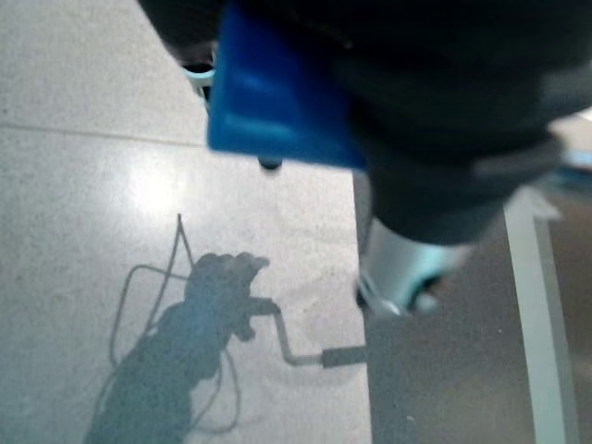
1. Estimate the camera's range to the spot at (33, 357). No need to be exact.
29 centimeters.
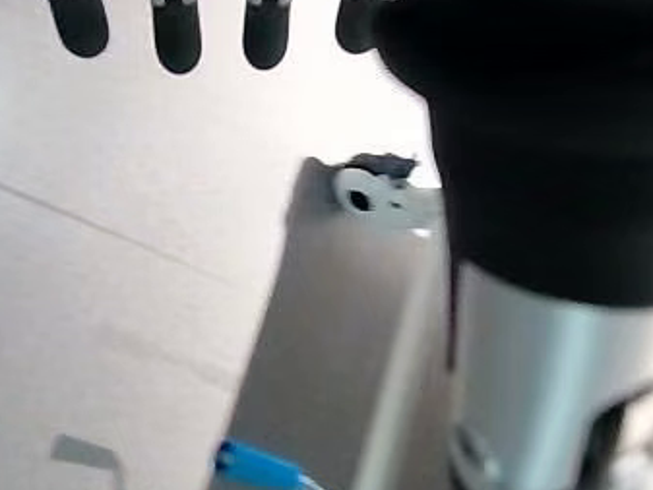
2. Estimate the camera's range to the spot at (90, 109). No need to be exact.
68 centimeters.
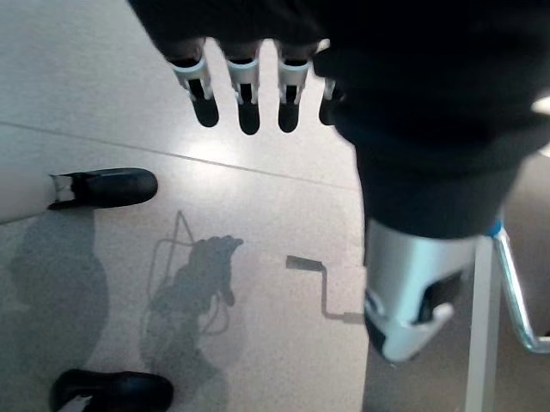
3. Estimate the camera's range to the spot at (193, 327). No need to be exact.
53 centimeters.
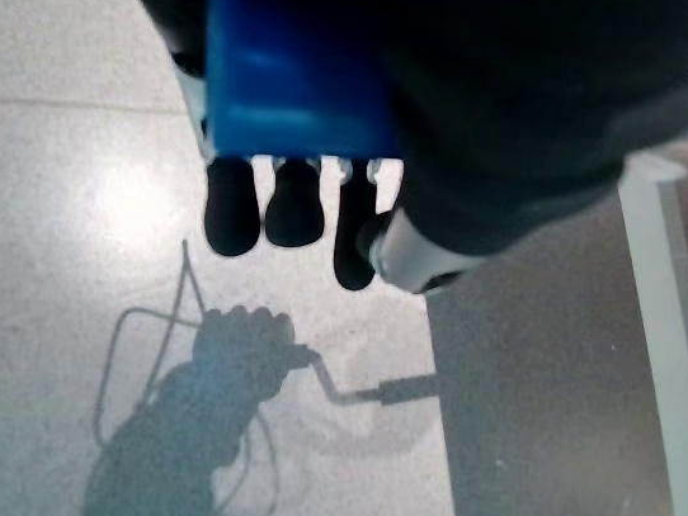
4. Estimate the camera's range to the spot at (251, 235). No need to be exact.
13 centimeters.
